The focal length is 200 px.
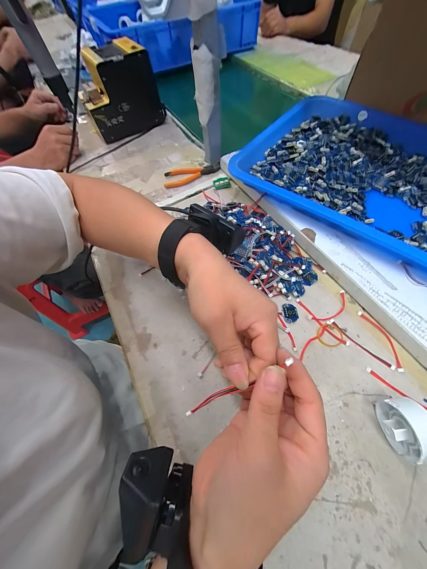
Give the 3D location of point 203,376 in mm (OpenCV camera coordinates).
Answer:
(-12, 122, 260)

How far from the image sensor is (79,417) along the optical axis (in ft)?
0.63

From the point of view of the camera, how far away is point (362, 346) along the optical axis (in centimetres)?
26.3

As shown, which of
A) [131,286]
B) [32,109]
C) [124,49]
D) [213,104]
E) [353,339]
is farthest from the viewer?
[32,109]

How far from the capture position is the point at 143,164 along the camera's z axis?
1.753 feet

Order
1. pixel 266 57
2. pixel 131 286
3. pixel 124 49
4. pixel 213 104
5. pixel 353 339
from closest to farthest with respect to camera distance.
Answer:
pixel 353 339 → pixel 131 286 → pixel 213 104 → pixel 124 49 → pixel 266 57

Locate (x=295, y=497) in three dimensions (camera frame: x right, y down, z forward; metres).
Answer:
(0.045, 0.115, 0.104)

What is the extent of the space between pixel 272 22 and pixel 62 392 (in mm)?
1605

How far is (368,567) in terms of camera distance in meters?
0.17

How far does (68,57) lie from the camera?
3.198ft

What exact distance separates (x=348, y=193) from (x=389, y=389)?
309 millimetres

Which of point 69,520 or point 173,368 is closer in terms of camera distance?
point 69,520

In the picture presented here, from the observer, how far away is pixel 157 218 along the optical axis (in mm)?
217

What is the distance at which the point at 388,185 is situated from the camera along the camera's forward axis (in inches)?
13.93

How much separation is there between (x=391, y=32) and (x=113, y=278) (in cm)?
69.2

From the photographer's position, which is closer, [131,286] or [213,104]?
[131,286]

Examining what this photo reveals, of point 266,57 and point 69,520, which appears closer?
point 69,520

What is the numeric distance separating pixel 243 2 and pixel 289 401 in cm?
132.9

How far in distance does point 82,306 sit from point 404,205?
118.5 cm

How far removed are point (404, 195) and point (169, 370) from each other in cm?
48.0

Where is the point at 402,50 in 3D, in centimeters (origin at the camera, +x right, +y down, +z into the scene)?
(37.7, -46.1, 40.5)

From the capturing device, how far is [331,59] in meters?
0.78

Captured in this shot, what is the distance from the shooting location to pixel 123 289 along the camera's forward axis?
332 millimetres
